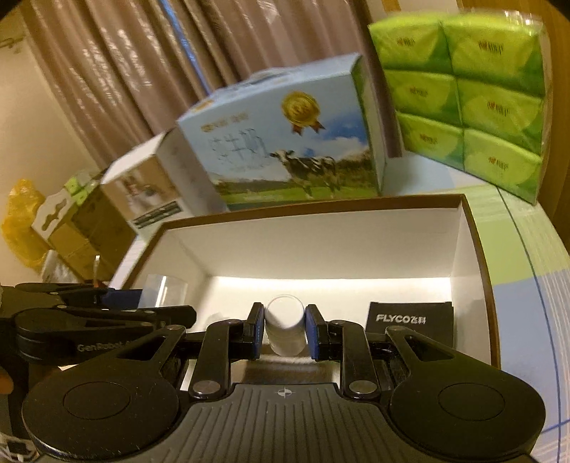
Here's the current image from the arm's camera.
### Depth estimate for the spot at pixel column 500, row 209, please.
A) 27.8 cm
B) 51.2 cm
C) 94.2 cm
A

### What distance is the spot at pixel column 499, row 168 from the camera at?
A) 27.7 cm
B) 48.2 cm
A

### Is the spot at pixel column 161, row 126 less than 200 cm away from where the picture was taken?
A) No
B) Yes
B

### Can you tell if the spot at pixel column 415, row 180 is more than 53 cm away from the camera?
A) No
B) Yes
A

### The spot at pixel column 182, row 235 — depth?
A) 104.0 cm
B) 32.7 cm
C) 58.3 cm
B

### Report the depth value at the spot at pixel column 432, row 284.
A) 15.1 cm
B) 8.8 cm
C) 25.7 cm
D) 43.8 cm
C

